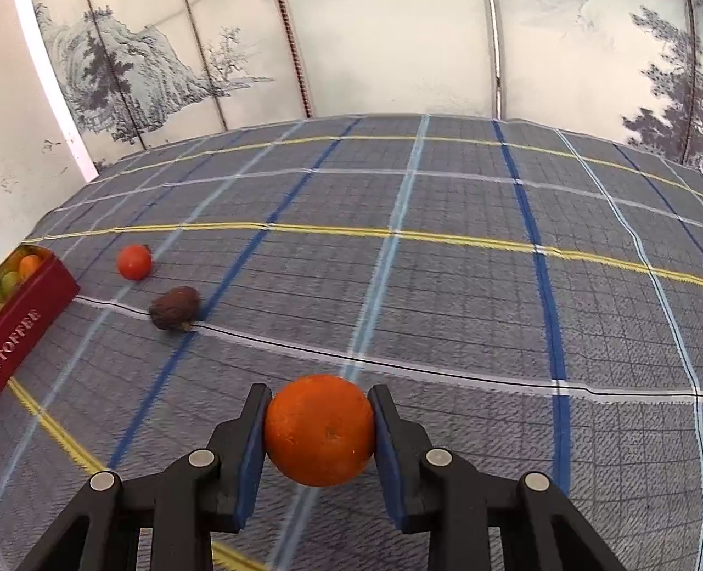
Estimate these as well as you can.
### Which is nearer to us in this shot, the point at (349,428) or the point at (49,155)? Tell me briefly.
Closer: the point at (349,428)

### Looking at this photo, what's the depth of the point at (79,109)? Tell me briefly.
113.9 cm.

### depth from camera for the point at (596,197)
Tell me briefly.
26.0 cm.

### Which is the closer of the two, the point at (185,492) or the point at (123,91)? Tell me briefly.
Going with the point at (185,492).

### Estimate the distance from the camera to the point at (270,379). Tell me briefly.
That's 16.2 cm.

